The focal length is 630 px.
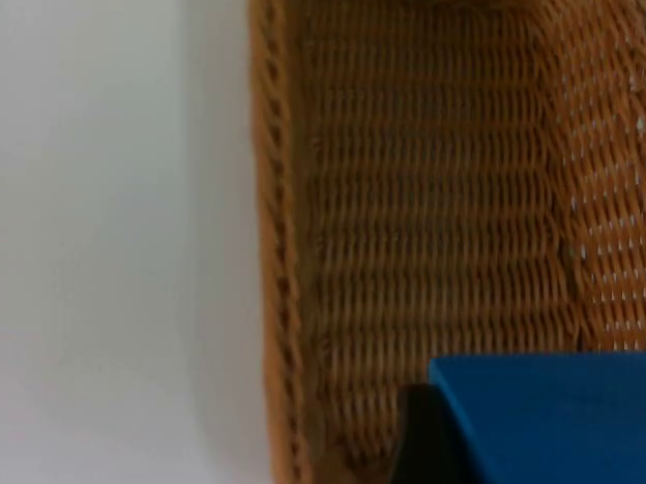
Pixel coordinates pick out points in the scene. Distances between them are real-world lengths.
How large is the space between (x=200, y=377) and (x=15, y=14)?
189 mm

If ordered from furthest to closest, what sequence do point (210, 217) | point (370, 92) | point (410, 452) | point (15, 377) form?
1. point (370, 92)
2. point (210, 217)
3. point (15, 377)
4. point (410, 452)

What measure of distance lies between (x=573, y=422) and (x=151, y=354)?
21.4 cm

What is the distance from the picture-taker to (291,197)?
24.2 centimetres

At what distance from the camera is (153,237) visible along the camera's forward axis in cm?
29.0

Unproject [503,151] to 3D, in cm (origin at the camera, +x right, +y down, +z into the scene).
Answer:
(9.4, -4.7, 33.3)

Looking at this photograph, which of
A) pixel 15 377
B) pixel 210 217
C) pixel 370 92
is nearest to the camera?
pixel 15 377

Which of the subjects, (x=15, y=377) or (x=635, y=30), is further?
(x=635, y=30)

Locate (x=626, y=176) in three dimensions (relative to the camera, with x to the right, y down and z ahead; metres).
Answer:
(0.144, -0.031, 0.303)

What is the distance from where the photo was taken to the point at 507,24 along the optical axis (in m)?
0.353

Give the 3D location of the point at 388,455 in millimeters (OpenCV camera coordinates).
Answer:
(29, 94, 278)

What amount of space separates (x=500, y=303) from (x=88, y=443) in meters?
0.197

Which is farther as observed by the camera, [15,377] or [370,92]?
[370,92]

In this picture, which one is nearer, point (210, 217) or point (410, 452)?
point (410, 452)

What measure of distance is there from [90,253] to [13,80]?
0.088 meters

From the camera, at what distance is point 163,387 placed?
275 mm

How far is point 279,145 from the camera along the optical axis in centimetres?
24.9

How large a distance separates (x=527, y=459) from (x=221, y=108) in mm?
257

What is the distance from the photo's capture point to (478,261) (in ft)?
1.031

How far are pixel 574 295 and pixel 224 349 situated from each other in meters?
0.176

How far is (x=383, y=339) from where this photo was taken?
0.963ft

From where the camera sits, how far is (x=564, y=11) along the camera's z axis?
1.114 feet

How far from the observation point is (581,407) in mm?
100
